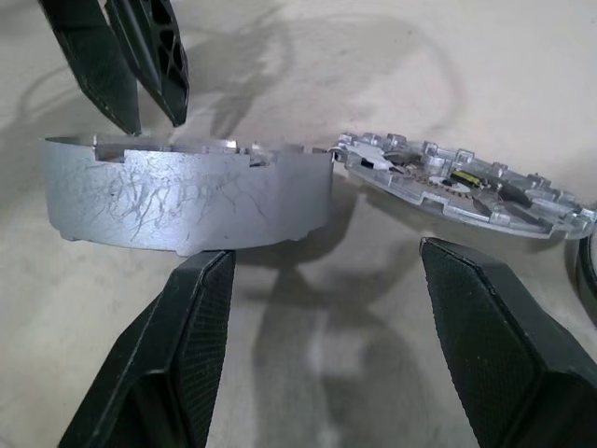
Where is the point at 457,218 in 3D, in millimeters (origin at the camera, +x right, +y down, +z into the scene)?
(51, -2, 114)

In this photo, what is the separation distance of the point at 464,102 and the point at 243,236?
0.490ft

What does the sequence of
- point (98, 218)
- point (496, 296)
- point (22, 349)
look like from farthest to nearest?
point (22, 349) > point (98, 218) > point (496, 296)

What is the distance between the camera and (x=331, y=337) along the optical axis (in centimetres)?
11.9

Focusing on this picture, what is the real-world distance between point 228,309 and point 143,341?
33 millimetres

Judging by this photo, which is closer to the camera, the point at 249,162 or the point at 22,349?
the point at 249,162

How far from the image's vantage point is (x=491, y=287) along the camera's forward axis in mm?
70

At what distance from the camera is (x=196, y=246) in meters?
0.091

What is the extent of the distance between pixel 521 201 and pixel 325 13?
20.8cm

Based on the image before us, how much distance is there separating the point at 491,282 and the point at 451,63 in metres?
0.179

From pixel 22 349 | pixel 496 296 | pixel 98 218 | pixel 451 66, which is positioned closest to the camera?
pixel 496 296

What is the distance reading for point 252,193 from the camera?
9.3cm

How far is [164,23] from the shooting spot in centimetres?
14.7

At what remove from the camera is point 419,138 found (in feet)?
0.564

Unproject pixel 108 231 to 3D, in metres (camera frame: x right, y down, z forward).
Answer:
(-0.046, 0.001, 0.090)

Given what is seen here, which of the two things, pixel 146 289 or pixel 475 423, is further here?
pixel 146 289

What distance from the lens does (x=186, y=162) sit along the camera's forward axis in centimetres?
8.7

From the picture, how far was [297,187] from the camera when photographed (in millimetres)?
100

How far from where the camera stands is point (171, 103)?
163mm

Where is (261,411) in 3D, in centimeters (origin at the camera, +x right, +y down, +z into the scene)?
(-1.0, 5.4, 10.8)

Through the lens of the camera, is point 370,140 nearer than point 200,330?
No

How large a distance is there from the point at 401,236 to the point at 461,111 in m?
0.083

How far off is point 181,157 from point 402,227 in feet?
0.302
